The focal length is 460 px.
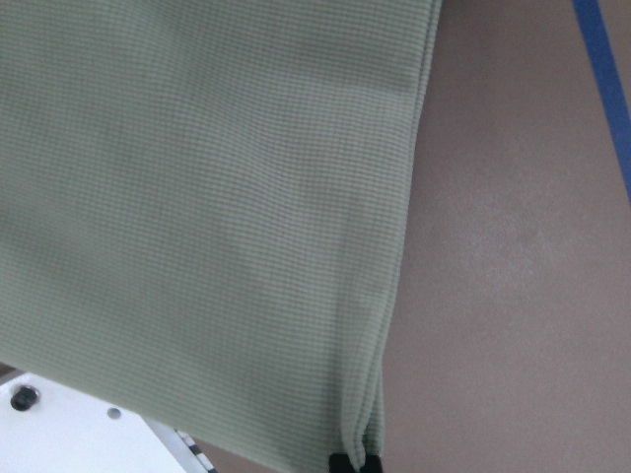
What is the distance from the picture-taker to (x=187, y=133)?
0.173 meters

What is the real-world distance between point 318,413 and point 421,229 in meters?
0.098

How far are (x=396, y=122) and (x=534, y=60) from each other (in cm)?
7.0

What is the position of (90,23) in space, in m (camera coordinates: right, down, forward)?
(-0.088, -0.083, 0.177)

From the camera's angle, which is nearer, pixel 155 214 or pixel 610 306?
pixel 155 214

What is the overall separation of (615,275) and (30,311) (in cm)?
26.6

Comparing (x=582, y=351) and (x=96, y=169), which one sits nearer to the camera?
(x=96, y=169)

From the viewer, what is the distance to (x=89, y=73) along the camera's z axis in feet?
0.592

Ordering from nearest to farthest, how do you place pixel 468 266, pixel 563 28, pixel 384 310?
pixel 384 310, pixel 563 28, pixel 468 266

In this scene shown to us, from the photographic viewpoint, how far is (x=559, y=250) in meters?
0.221

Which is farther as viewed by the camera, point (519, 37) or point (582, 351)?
point (582, 351)

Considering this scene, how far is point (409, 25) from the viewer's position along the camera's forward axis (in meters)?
0.175

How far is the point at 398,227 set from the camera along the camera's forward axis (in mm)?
175

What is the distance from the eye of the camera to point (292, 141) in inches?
6.98

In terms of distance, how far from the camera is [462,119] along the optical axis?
201 millimetres

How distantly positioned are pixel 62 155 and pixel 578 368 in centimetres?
26.8

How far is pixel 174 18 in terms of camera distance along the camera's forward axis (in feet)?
0.591

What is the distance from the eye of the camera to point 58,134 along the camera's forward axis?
18.2 centimetres

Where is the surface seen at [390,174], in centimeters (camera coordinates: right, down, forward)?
(2.9, -2.3, 17.6)

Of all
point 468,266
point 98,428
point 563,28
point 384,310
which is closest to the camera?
point 384,310

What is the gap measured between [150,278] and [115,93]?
0.243 feet

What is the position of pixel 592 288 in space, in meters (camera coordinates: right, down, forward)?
(0.138, 0.027, 0.228)

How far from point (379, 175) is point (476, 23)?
0.079 meters
